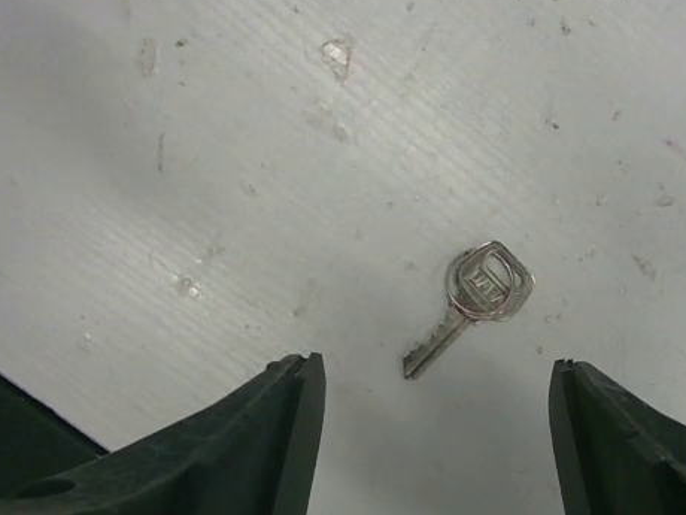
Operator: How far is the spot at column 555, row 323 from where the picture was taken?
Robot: Roughly 8 inches
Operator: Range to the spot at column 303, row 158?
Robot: Roughly 8 inches
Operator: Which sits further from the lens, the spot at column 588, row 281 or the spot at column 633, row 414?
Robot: The spot at column 588, row 281
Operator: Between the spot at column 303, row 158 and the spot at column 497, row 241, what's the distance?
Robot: Roughly 3 inches
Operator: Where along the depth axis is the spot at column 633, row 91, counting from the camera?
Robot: Roughly 8 inches
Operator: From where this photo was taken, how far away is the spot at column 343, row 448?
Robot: Roughly 8 inches
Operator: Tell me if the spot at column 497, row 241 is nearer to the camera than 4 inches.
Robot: No
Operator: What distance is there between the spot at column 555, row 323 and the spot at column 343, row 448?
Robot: Roughly 3 inches
